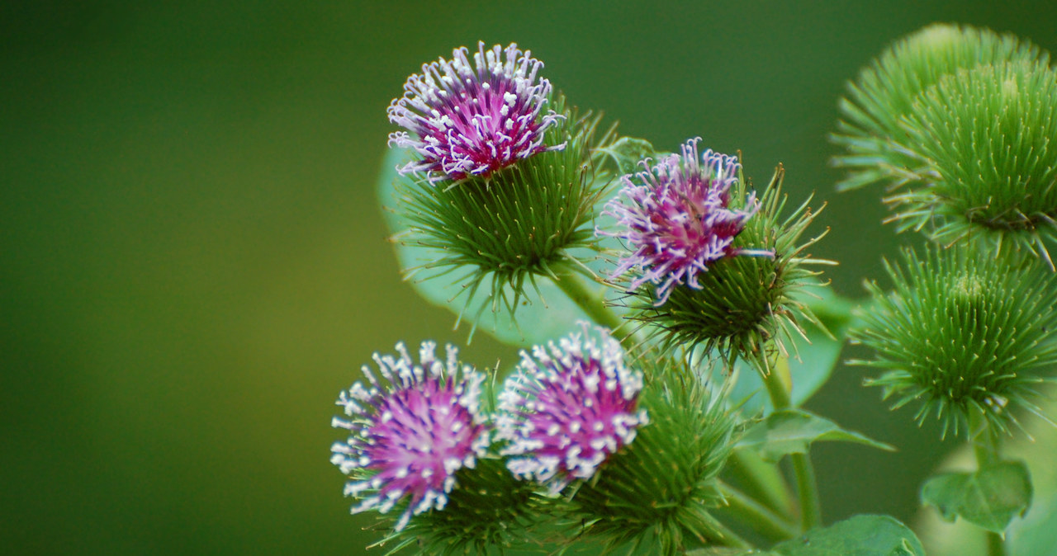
How far is it from the green spiky globe @ x=512, y=214 over to the small purple floret @ x=410, y=431? Report lengths in cm. -> Approximately 2.9 cm
I want to know how far pixel x=671, y=465 is from the camera. Report lengths in cm. -> Approximately 12.7 cm
the depth at the green spiky globe @ x=512, y=214? Report lengths in cm. -> Approximately 13.9 cm
What is the depth value of the small purple floret @ x=410, y=431? Report lengths in cm. -> Approximately 12.5 cm
i need the depth for pixel x=405, y=424
Report lengths in cm. -> Approximately 12.5 cm
